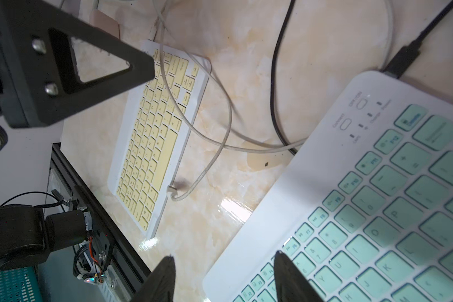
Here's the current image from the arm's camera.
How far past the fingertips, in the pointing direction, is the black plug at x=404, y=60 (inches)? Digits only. 2.8
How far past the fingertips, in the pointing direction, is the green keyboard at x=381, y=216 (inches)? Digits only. 1.4
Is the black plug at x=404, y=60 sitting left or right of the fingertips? right
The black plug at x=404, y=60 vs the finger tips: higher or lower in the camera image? higher
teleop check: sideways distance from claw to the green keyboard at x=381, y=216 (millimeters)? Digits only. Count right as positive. 107
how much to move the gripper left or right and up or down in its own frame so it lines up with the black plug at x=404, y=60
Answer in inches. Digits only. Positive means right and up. 4.5, 3.5
